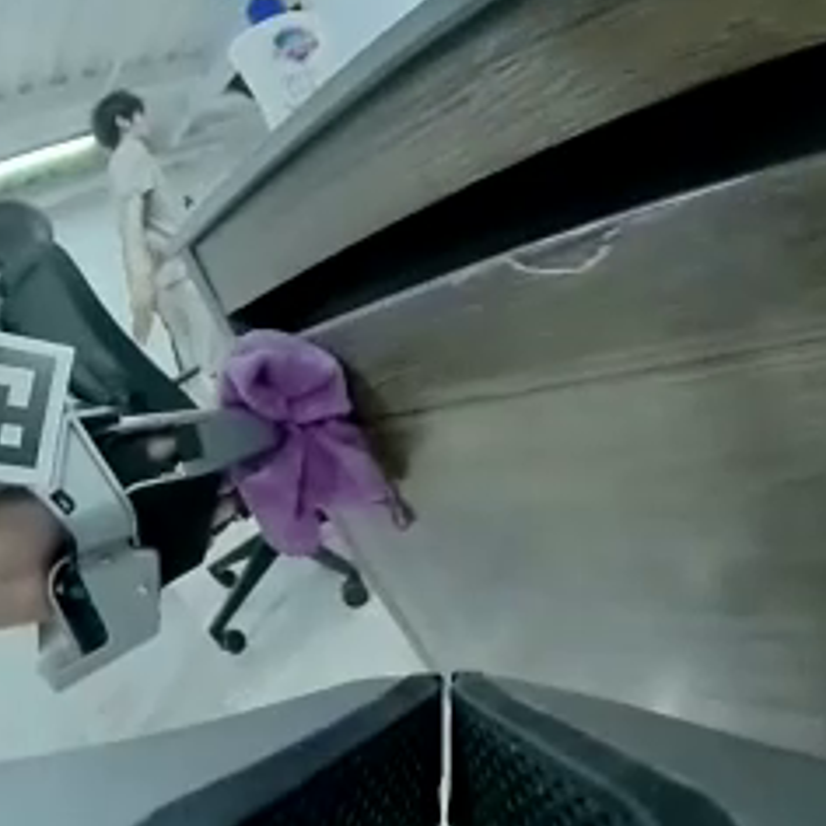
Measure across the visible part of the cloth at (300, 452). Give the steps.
Actual size ≈ 12.9 cm
Edges: (246, 332), (332, 524)
Size in pixels = sqrt((332 - 246)^2 + (524 - 332)^2) = 210 px
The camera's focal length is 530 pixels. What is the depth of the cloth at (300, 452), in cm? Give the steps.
Depth = focal length * actual size / size in pixels = 530 * 12.9 / 210 = 32.6 cm
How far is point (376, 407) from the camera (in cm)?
30.2
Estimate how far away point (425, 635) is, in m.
0.43
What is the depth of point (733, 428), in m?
0.19
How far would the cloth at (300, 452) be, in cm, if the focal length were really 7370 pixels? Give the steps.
Depth = focal length * actual size / size in pixels = 7370 * 12.9 / 210 = 452.7 cm
